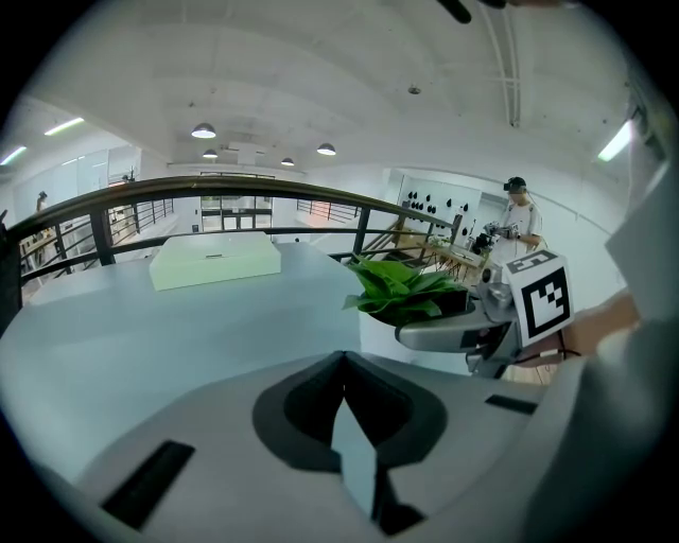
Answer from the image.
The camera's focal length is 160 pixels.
Would the spot at pixel (x=331, y=146) be more than 7 meters from the camera in this shot? -> no
What's the depth to the box at (x=215, y=261)? If something is missing from the image, reply "N/A". -> approx. 0.31 meters
